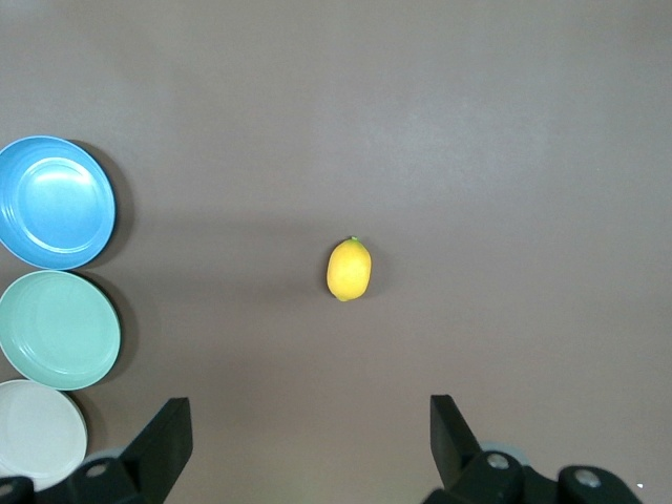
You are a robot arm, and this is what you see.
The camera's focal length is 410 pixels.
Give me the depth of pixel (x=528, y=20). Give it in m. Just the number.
0.539
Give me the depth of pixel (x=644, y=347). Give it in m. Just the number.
0.606
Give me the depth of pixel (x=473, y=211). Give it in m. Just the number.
0.586
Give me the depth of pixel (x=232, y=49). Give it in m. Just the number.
0.568
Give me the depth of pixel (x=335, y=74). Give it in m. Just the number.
0.565
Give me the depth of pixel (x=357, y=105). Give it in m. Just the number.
0.570
